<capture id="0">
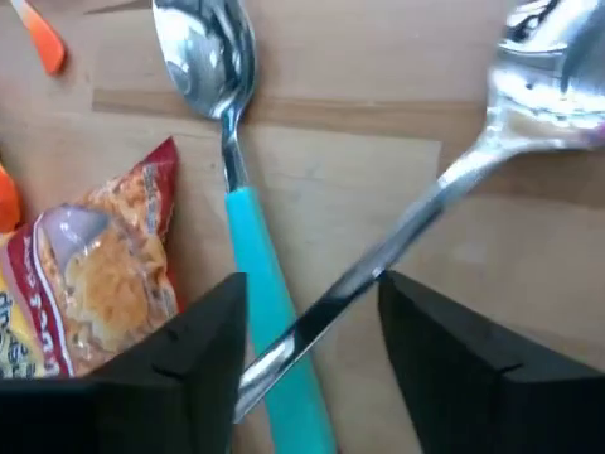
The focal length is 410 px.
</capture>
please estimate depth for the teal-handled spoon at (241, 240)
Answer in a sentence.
It's roughly 13.2 centimetres from the lens.

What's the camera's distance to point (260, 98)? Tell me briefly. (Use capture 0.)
Roughly 14.0 centimetres.

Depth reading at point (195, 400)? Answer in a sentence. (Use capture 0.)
That's 6.1 centimetres.

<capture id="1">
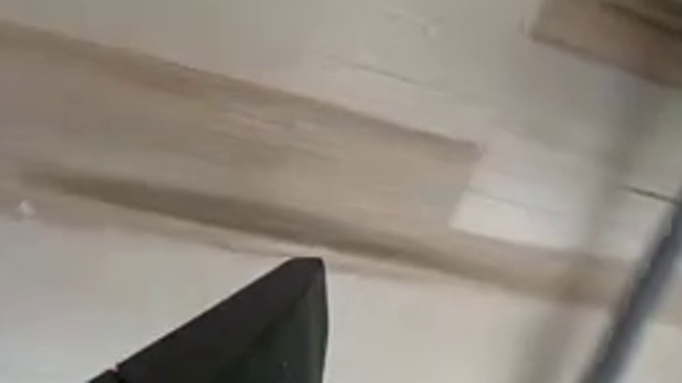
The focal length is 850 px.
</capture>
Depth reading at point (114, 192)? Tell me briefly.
Roughly 12.0 centimetres from the viewpoint.

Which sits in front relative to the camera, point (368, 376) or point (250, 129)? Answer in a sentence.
That's point (250, 129).

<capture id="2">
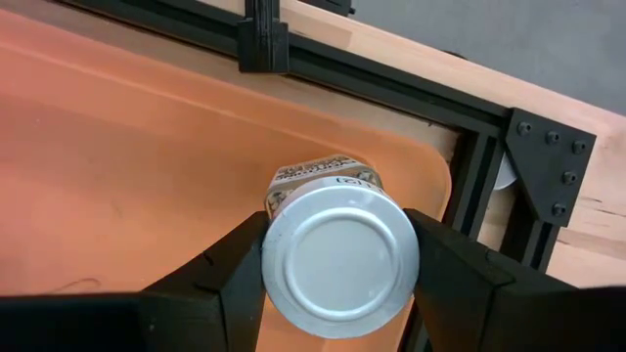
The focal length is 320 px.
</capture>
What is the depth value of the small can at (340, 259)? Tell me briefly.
Depth: 9.0 centimetres.

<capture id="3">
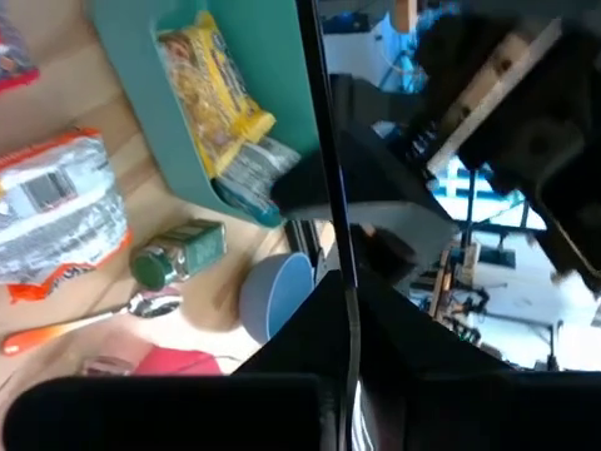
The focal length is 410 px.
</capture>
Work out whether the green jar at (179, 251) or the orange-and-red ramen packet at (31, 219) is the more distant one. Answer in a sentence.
It's the green jar.

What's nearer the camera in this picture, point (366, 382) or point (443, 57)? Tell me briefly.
Should be point (366, 382).

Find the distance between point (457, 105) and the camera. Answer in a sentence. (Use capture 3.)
The depth is 14.7 centimetres.

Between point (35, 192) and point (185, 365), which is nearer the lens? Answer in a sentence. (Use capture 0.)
Point (185, 365) is closer.

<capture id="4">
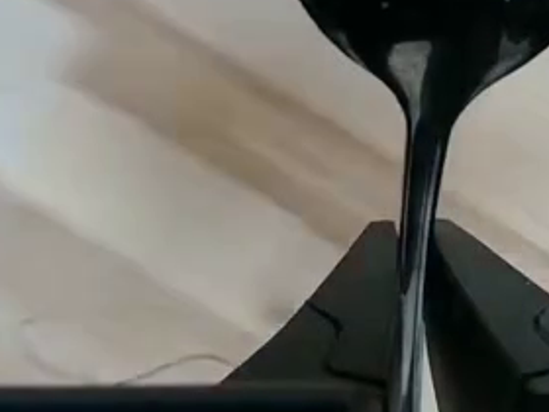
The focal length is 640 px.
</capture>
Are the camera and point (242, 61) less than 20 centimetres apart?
yes

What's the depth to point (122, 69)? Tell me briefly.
15.2 centimetres.

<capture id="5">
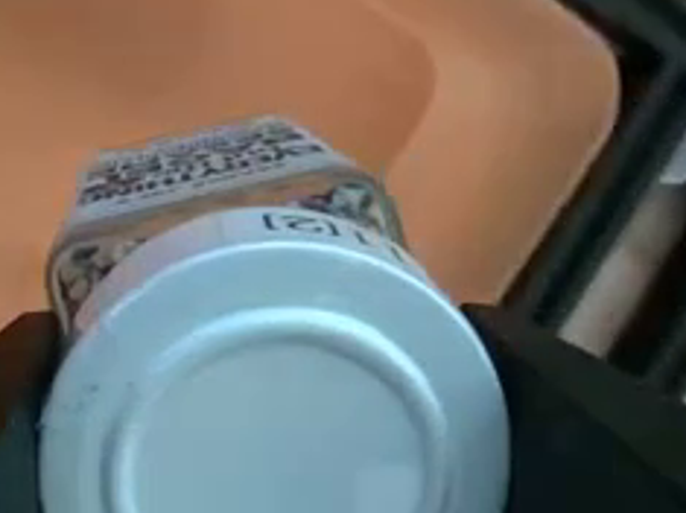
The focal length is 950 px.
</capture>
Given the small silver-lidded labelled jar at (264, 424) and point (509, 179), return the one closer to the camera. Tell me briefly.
Closer: the small silver-lidded labelled jar at (264, 424)

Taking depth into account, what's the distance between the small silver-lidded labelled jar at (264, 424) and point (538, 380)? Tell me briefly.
Around 2.7 centimetres, point to point.

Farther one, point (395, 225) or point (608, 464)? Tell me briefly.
Point (395, 225), by depth.

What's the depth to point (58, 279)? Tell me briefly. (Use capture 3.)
Estimated at 30.8 centimetres.

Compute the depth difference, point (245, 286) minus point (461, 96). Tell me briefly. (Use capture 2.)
Close to -11.3 centimetres.

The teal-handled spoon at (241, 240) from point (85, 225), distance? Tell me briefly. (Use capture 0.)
Approximately 6.2 centimetres.

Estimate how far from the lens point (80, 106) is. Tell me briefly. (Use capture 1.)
11.3 centimetres from the camera.

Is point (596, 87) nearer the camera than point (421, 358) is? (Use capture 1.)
yes

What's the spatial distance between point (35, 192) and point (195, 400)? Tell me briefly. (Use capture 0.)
Close to 19.7 centimetres.

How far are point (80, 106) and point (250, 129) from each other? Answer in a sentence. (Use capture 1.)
I get 2.1 centimetres.

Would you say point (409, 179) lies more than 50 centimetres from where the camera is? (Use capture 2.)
no

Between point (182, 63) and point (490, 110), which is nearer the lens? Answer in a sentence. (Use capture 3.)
It's point (490, 110).

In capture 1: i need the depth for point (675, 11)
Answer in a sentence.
It's roughly 12.0 centimetres from the lens.

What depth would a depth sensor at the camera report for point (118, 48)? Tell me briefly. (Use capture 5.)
Estimated at 25.2 centimetres.

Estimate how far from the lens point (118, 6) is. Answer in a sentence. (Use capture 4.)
It's 14.8 centimetres away.

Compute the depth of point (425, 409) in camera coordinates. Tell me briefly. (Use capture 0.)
Depth: 8.9 centimetres.

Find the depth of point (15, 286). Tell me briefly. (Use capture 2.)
17.8 centimetres, roughly.

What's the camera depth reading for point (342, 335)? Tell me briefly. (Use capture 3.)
Close to 7.1 centimetres.

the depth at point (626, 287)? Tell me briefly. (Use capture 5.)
Roughly 33.2 centimetres from the viewpoint.

